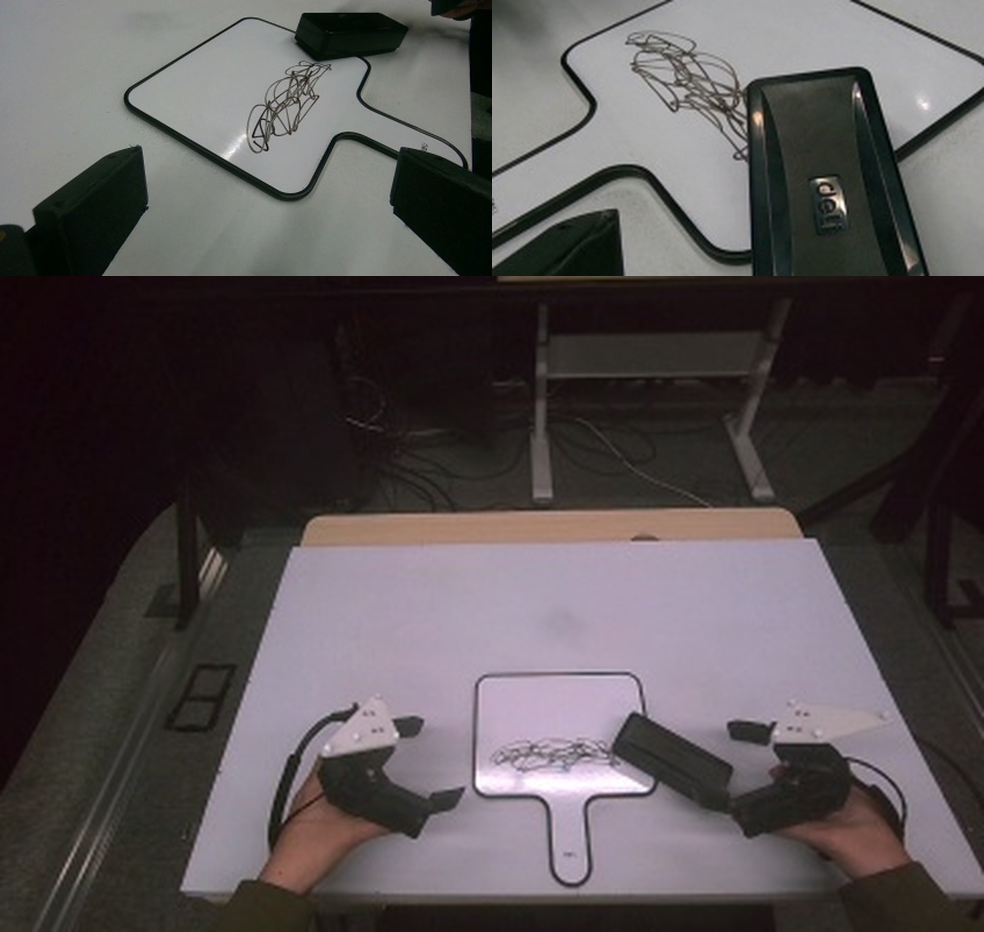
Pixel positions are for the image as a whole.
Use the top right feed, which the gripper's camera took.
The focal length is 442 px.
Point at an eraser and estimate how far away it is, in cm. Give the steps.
Location: (837, 242)
Edges: (754, 259), (917, 241)
Apparent size = sqrt((917 - 754)^2 + (259 - 241)^2) = 164 px
True size: about 4.7 cm
Depth = focal length * true size / apparent size = 442 * 4.7 / 164 = 12.7 cm
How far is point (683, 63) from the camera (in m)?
0.246
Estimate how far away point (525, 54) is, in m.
0.286
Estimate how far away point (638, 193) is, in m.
0.192
